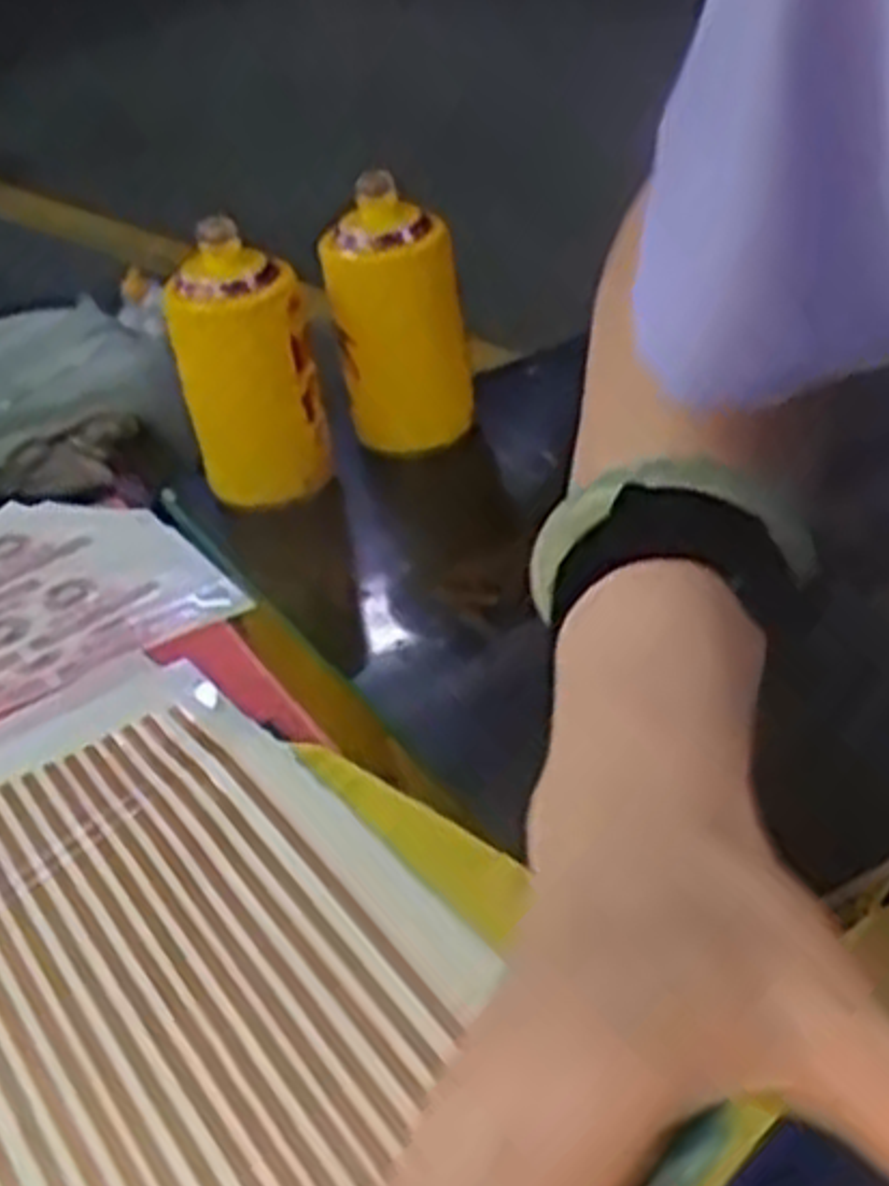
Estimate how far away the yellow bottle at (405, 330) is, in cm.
107.8
